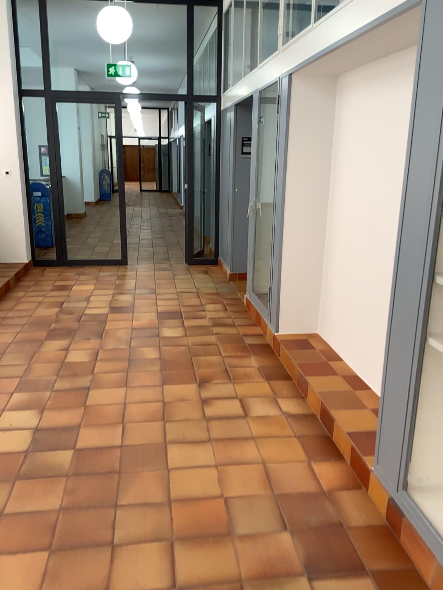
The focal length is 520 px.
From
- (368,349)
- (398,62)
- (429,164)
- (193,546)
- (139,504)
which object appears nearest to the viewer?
(429,164)

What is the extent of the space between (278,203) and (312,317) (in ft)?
3.34

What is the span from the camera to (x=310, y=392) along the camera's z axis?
3.39 metres

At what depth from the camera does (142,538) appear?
2.16 m

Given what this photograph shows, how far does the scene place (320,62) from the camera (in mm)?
3604

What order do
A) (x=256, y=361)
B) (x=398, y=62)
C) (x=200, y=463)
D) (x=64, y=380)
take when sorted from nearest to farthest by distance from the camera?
(x=200, y=463) → (x=398, y=62) → (x=64, y=380) → (x=256, y=361)

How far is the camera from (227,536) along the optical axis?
2189 millimetres

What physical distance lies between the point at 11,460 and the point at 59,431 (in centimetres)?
34

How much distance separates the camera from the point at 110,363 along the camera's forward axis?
394cm

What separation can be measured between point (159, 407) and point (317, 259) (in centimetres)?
188

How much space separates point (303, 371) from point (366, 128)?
1.73 m

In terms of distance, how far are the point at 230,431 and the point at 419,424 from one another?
44.9 inches

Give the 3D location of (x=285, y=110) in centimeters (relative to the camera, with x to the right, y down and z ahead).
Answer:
(52, -147, 413)

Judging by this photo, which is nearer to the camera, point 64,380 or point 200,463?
point 200,463

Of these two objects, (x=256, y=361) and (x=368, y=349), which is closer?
(x=368, y=349)

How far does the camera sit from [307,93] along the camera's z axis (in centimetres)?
394

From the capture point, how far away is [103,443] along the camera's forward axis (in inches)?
112

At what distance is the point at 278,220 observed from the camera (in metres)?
4.34

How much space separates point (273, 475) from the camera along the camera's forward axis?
2.61m

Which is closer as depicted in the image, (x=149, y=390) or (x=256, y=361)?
(x=149, y=390)

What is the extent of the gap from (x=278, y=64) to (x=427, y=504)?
3020mm

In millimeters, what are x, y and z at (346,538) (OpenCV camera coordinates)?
(531, 1033, 2194)

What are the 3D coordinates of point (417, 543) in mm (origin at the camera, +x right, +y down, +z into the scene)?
(772, 981, 2043)
